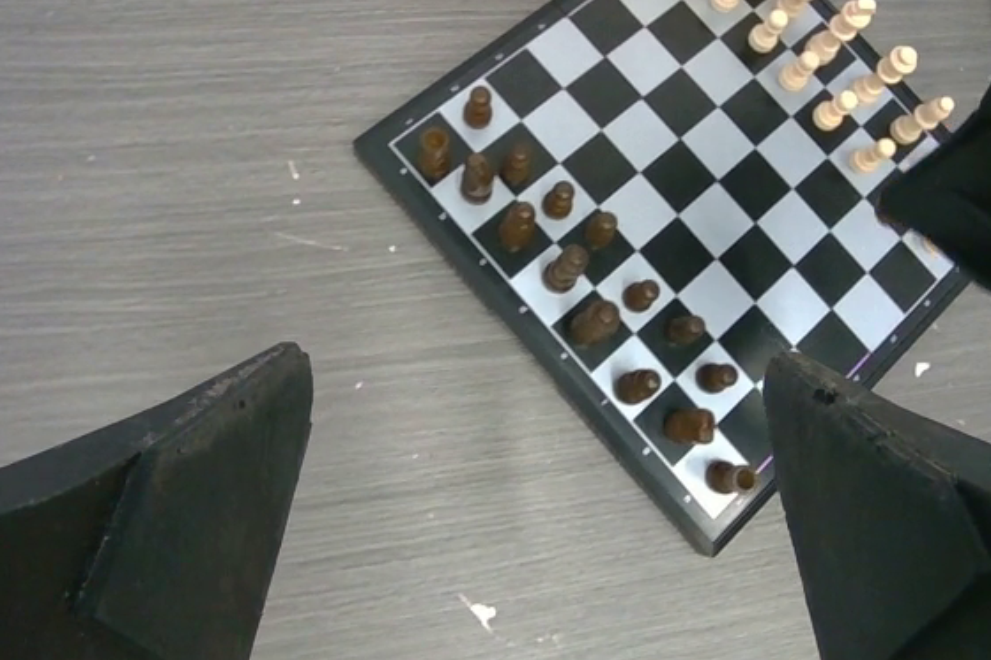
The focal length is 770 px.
For alignment with the checkered board @ <639, 96>, would you move the gripper left or right? Tell me briefly.
Going by the photo, right.
how much left or right till im lined up with the dark pawn @ <572, 260>
Tell me briefly.
Roughly 1.4 cm to the right for the dark pawn @ <572, 260>.
